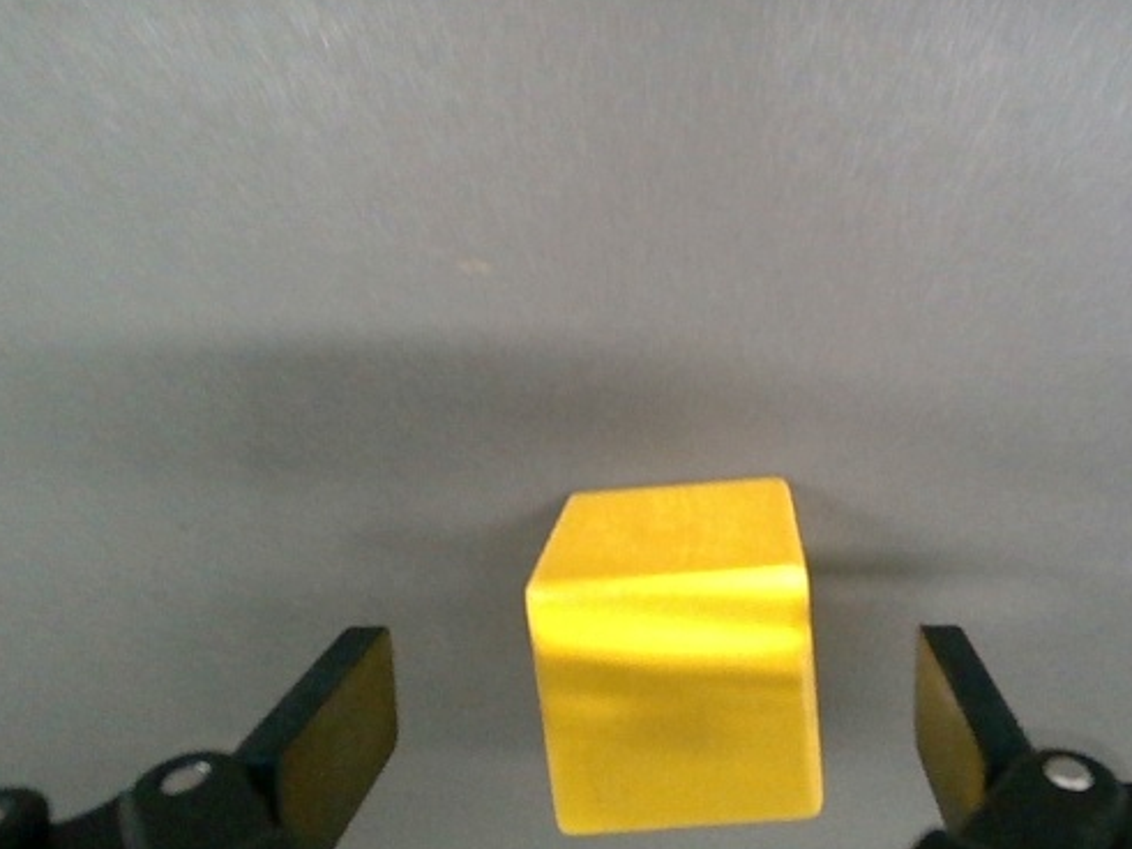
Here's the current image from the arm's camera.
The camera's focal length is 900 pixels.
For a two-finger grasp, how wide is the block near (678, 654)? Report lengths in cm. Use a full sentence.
The block near (678, 654) is approximately 5 centimeters in width.

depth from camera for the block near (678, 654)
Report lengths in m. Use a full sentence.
The z-distance from the camera to the block near (678, 654) is 0.15 meters.

